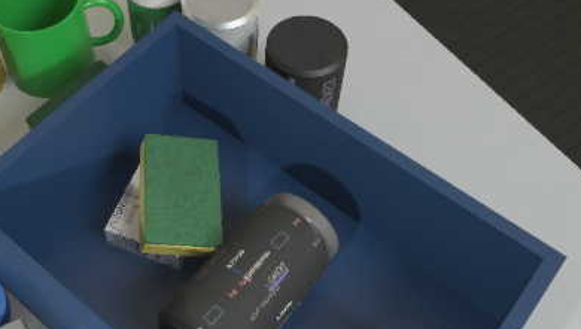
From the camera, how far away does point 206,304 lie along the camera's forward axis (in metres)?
0.582

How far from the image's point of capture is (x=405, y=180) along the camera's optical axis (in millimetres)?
624

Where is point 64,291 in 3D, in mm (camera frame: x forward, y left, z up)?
(541, 158, -89)

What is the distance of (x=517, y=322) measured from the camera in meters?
0.554

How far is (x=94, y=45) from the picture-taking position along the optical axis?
2.580 feet

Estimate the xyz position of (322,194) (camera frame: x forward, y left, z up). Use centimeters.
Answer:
(72.6, -2.9, -2.7)

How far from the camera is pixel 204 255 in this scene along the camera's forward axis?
664 mm

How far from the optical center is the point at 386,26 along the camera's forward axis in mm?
860

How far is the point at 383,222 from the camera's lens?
0.690 metres

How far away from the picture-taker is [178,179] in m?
0.665

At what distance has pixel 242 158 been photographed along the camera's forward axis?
2.455ft
